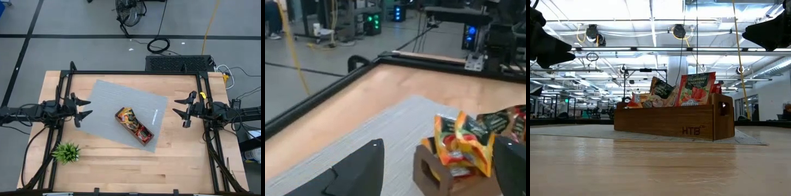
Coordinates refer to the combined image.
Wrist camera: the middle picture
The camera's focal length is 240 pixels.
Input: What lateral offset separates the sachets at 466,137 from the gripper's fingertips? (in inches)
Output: Right by 2.2 inches
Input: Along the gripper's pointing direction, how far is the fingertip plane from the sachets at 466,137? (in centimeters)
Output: About 17.8 centimeters
